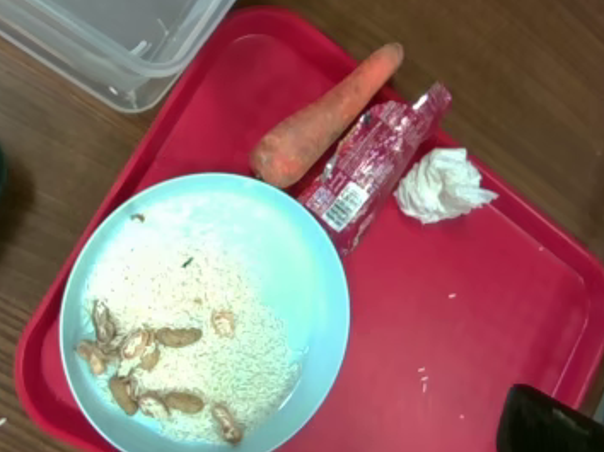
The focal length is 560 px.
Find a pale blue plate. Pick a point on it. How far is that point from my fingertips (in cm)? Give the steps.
Where the fingertips would meet: at (229, 414), depth ~ 9.5 cm
Pale blue plate: at (277, 234), depth ~ 36.4 cm
Ahead = object depth - fingertip depth = 36.4 - 9.5 = 26.9 cm
Right of the fingertips ~ 2.9 cm
Down from the fingertips ~ -2.3 cm
Distance = sqrt(ahead**2 + right**2 + down**2) = sqrt(26.9**2 + 2.9**2 + (-2.3)**2) = 27.2 cm
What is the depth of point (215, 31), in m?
0.351
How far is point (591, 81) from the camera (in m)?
0.468
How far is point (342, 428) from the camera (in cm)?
39.3
